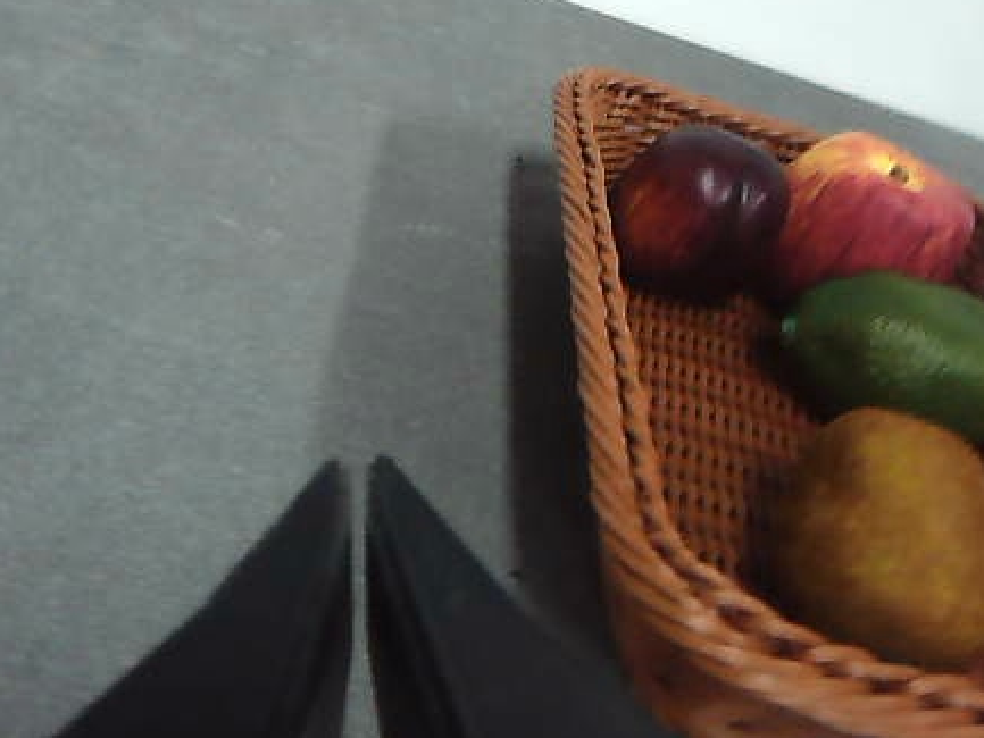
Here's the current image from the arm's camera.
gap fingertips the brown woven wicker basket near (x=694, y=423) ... 23 centimeters.
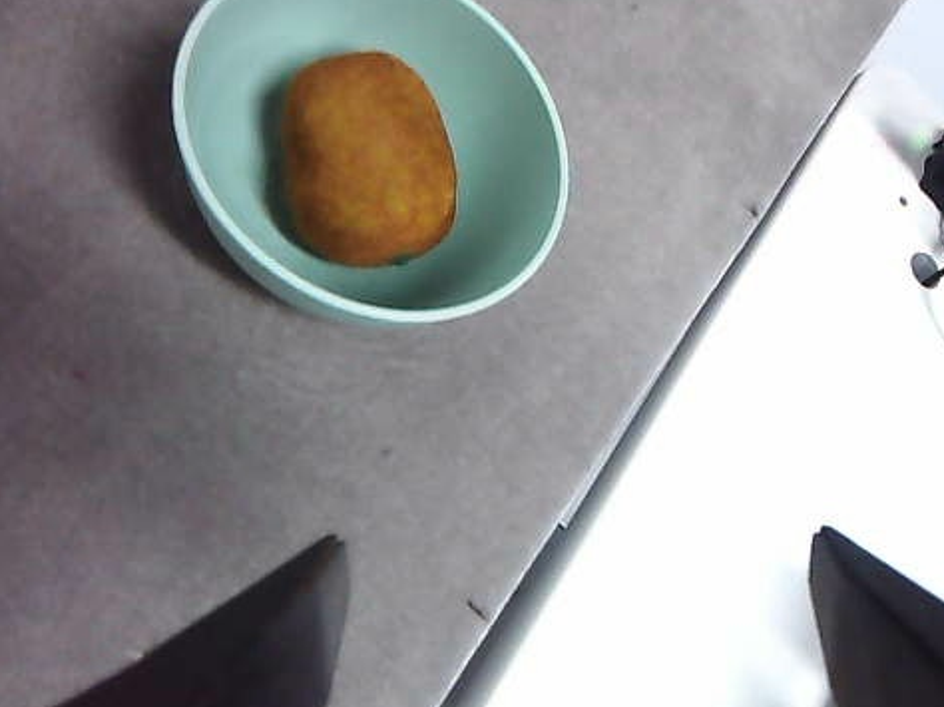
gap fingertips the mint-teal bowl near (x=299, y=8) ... 23 centimeters.
